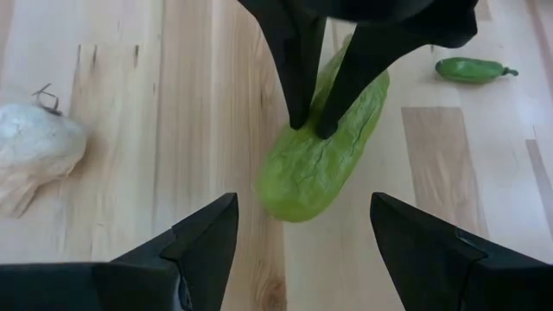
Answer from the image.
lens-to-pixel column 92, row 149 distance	16.9 cm.
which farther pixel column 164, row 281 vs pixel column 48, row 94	Pixel column 48, row 94.
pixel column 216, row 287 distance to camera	8.2 cm.
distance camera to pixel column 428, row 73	20.3 cm.
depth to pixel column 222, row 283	8.8 cm.
